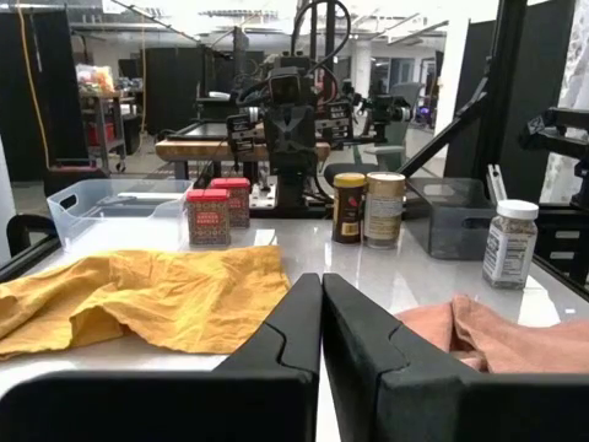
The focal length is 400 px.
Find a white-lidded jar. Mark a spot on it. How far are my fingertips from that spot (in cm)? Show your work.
Where the fingertips would meet: at (324, 294), depth ≈ 11.0 cm
White-lidded jar: at (512, 227), depth ≈ 47.7 cm
Ahead = object depth - fingertip depth = 47.7 - 11.0 = 36.7 cm
Right of the fingertips ≈ 26.2 cm
Down from the fingertips ≈ -1.5 cm
Straight-line distance = √(ahead² + right² + down²) = √(36.7² + 26.2² + (-1.5)²) = 45.1 cm
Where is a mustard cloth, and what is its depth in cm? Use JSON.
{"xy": [193, 300], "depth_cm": 45.6}
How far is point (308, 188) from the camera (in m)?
0.804
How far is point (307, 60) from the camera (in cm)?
61.8
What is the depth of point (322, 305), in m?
0.085
